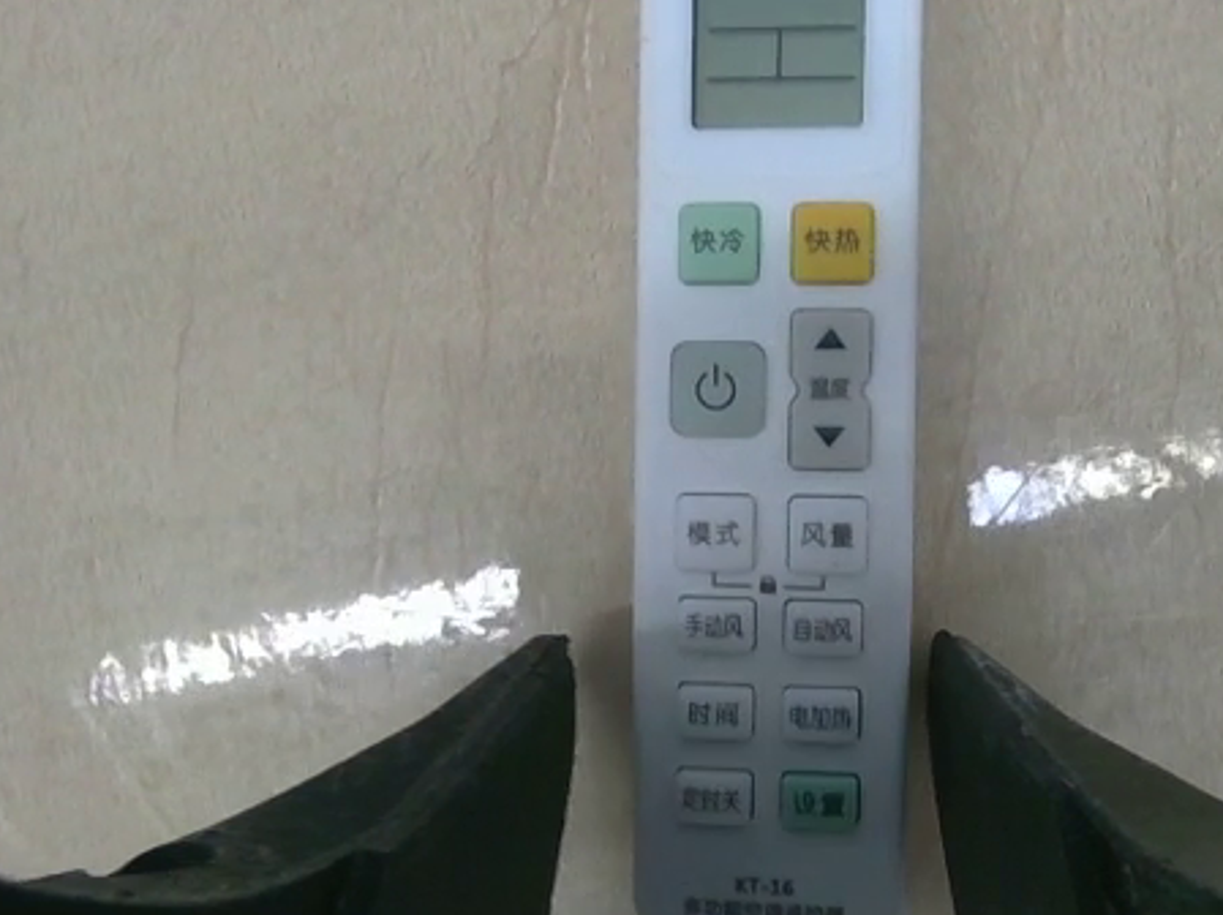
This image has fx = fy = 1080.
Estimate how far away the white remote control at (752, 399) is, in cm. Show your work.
Physical size ≈ 3.4 cm
Edges: (639, 398), (914, 402)
Size in the image = √((914 − 639)² + (402 − 398)²) = 275 px
Distance from the camera = focal length × physical size / size in the image = 1080 × 3.4 / 275 = 13.4 cm
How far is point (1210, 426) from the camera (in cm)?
14.8
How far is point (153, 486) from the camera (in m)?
0.16
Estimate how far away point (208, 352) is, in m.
0.16
